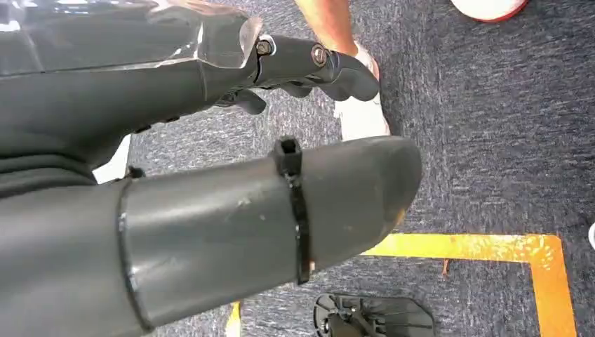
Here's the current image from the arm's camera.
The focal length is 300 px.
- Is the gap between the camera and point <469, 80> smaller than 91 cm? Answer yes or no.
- Yes
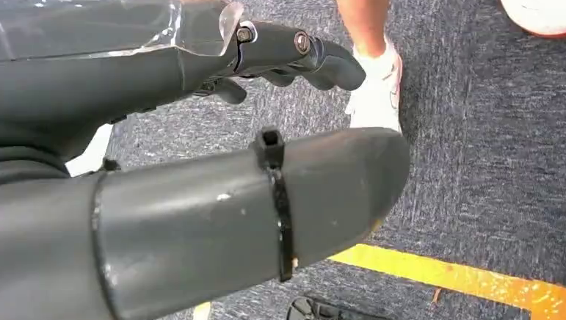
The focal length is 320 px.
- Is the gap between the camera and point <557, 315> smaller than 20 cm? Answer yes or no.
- No
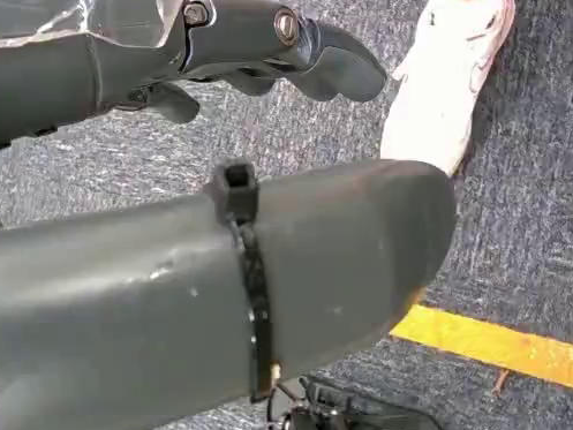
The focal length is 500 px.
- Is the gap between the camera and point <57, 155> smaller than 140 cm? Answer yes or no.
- Yes
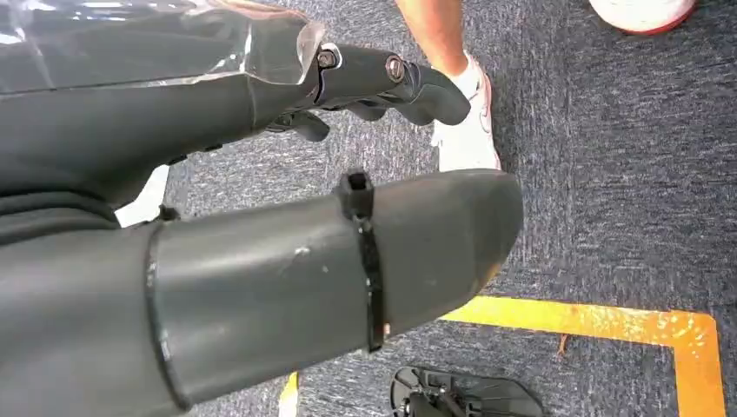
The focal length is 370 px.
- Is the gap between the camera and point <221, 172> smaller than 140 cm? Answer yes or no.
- Yes
